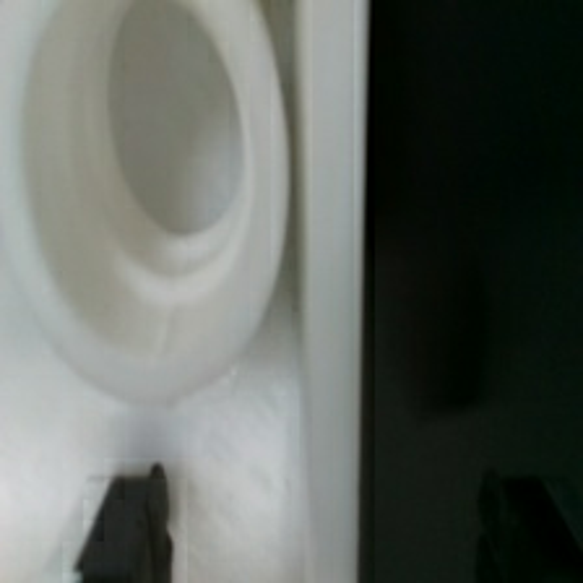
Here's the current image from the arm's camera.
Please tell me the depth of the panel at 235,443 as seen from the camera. 8.8 centimetres
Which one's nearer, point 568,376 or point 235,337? Point 235,337
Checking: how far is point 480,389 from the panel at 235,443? 5.5 centimetres
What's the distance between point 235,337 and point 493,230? 5.5 centimetres
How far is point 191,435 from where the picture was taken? 8.6 centimetres
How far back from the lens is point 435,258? 8.4 centimetres
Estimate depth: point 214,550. 9.4 centimetres
